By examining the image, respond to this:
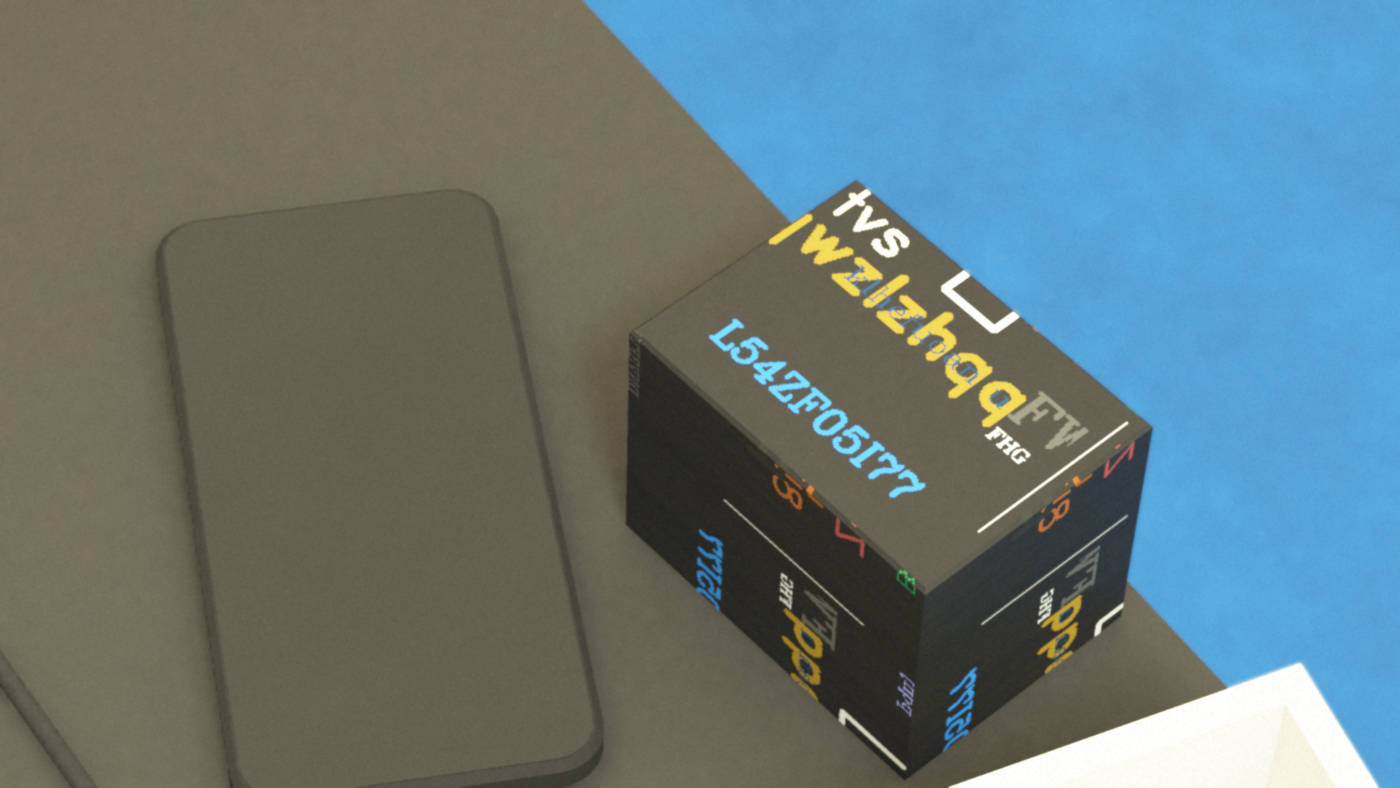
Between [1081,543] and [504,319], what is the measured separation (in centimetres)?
13.4

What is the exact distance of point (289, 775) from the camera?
80.1cm

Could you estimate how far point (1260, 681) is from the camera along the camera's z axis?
2.419 feet

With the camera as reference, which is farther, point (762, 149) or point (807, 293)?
point (762, 149)

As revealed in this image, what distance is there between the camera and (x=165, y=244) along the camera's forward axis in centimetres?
87.9

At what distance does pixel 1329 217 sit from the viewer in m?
1.915

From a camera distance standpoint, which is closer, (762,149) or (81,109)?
(81,109)

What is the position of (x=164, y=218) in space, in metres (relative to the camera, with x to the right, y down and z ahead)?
(-0.109, -0.036, 0.893)

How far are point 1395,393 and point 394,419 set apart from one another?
106.2 cm

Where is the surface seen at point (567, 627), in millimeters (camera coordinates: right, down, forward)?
(-25, 44, 823)

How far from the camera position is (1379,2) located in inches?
78.57

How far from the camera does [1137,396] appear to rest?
1850 mm

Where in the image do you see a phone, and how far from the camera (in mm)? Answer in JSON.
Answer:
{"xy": [374, 501], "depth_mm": 840}

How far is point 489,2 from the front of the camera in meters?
0.933

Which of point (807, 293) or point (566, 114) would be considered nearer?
point (807, 293)

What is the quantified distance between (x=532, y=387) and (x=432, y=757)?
8.9cm

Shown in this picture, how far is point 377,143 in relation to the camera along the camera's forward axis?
2.977 feet

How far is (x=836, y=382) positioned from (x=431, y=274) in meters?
0.114
